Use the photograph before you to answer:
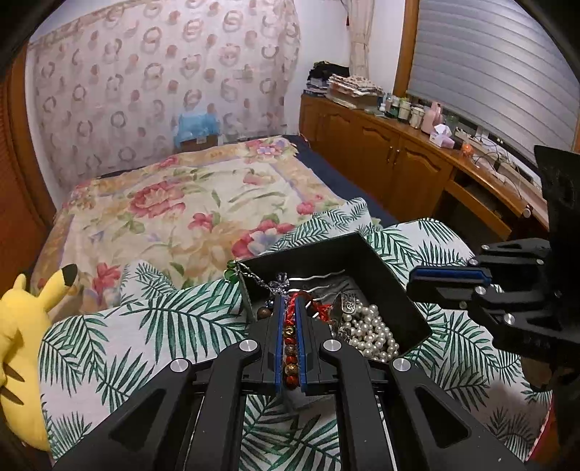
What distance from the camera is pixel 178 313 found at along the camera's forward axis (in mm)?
200

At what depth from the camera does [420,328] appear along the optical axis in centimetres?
16.0

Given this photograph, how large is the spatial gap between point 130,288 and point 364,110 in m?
1.67

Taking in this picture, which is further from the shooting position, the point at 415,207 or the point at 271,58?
the point at 271,58

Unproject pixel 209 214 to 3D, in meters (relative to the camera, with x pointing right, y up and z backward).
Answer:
(-0.284, 0.116, -0.749)

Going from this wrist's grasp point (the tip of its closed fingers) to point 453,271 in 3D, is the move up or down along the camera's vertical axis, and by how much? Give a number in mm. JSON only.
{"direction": "up", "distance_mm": 19}

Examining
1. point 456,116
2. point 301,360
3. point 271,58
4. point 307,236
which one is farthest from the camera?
point 271,58

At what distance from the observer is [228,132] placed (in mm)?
1682

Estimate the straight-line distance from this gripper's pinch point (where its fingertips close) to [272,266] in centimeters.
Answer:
7.4

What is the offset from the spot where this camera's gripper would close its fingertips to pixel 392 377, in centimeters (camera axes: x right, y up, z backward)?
(3.5, -1.0, 7.0)

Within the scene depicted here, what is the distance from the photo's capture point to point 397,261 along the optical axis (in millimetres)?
277

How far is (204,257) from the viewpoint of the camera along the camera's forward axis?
0.59 m

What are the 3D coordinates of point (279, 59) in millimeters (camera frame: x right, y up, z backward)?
(-87, 1571, -1381)

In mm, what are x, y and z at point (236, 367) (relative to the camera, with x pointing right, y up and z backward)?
(-18, -41, -67)

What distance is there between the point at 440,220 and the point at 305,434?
1397 millimetres

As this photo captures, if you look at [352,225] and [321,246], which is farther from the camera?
[352,225]

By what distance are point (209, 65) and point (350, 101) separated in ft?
3.71

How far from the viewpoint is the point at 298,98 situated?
176.5cm

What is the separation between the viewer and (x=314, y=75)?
1.56 metres

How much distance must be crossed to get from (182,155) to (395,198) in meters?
1.30

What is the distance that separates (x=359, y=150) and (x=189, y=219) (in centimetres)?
125.2

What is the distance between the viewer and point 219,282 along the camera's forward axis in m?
0.23

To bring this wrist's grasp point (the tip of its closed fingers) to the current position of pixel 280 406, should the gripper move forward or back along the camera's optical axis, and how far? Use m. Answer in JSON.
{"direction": "forward", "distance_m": 0.022}

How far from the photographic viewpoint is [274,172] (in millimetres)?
996

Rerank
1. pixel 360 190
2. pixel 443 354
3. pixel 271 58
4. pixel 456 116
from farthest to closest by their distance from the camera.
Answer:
pixel 271 58, pixel 456 116, pixel 360 190, pixel 443 354

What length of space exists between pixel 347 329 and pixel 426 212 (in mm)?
1220

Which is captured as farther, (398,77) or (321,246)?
(398,77)
